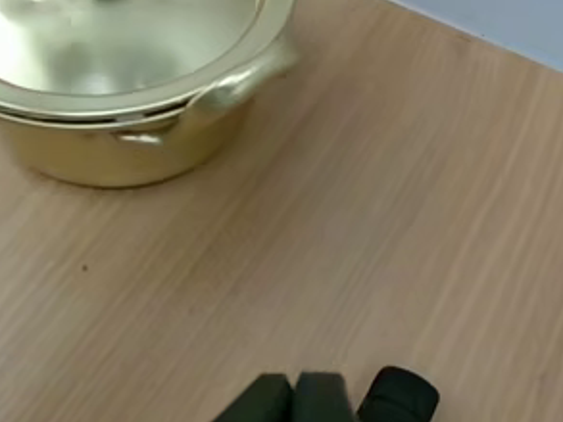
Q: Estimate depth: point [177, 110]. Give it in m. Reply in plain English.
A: I'd estimate 0.30 m.
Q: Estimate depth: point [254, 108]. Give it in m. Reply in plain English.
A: I'd estimate 0.39 m.
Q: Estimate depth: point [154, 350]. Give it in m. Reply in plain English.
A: I'd estimate 0.32 m.
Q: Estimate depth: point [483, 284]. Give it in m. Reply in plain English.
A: I'd estimate 0.33 m.
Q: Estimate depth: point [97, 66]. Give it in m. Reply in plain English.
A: I'd estimate 0.31 m.
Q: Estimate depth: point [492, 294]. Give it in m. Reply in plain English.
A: I'd estimate 0.33 m.
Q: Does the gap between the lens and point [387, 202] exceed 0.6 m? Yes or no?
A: no
